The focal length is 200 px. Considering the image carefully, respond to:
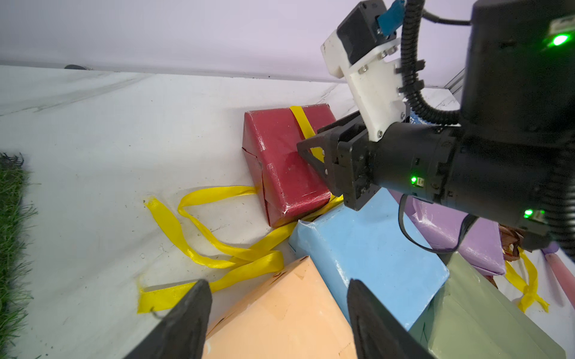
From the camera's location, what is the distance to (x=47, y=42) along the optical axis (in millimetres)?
301

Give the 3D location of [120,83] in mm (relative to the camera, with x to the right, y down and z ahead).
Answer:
(-255, -137, 316)

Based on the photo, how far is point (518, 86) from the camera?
92 millimetres

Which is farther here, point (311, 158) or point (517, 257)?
point (517, 257)

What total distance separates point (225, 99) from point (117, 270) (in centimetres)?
27.6

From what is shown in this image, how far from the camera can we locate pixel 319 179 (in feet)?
0.813

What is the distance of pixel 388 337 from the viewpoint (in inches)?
2.49

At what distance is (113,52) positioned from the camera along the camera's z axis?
1.099ft

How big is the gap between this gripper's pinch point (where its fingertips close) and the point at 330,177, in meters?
0.129

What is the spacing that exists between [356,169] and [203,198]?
200 mm

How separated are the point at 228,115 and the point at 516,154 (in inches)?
13.28

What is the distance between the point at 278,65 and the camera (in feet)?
1.443

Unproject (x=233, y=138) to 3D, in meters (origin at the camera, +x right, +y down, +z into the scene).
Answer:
(-0.081, -0.059, 0.330)

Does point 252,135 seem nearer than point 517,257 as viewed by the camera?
Yes

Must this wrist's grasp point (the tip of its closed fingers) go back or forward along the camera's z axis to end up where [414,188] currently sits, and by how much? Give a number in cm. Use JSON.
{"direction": "forward", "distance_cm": 6.1}

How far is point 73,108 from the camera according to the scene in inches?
11.02

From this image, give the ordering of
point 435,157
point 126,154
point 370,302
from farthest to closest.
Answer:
1. point 126,154
2. point 435,157
3. point 370,302

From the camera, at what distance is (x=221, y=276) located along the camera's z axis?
0.241 meters

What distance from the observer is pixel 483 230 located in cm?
28.3

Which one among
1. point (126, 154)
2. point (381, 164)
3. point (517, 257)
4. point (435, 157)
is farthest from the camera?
point (517, 257)

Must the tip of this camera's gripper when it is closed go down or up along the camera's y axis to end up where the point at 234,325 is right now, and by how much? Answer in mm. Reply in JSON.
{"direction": "down", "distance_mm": 67}

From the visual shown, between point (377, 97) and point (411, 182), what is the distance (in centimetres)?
6.8

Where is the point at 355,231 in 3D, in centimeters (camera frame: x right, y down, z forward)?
(8.0, 5.7, 22.5)

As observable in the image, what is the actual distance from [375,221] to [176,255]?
0.238 m

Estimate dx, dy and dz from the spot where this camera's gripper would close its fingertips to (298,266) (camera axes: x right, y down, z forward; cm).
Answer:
(1.6, 3.6, 11.3)

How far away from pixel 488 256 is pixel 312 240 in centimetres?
24.4

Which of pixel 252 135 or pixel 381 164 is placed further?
pixel 252 135
